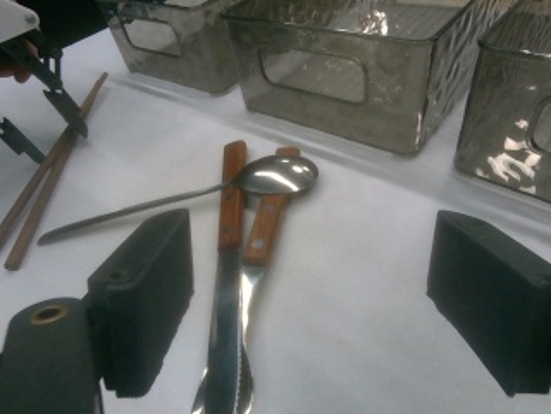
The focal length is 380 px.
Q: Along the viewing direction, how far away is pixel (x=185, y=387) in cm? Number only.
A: 16.2
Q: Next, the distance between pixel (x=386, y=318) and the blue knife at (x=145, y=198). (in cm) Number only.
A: Blue knife not visible
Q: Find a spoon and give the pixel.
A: (x=278, y=175)
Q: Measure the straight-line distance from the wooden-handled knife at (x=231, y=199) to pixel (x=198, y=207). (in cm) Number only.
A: 3.0
